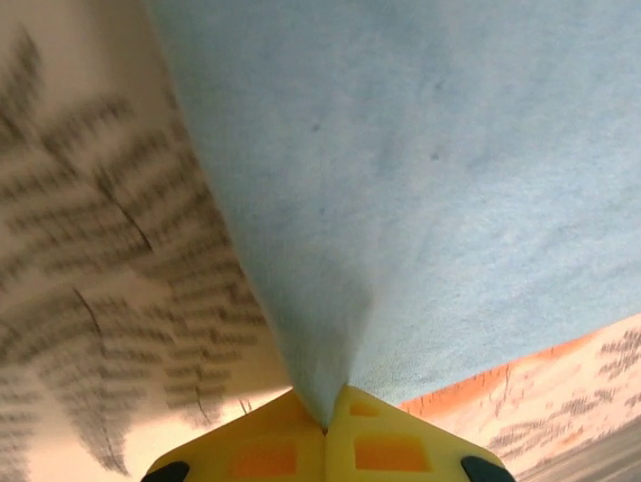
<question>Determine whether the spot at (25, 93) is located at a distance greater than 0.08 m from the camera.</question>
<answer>no</answer>
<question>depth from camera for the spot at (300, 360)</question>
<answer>0.086 m</answer>
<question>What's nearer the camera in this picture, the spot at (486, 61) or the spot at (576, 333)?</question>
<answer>the spot at (486, 61)</answer>
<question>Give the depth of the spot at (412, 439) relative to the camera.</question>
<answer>0.069 m</answer>
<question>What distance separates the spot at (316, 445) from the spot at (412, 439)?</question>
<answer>0.016 m</answer>
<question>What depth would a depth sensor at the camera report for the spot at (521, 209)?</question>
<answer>0.087 m</answer>
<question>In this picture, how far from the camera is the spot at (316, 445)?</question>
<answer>0.067 m</answer>
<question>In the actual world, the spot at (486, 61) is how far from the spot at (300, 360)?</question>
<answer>0.062 m</answer>
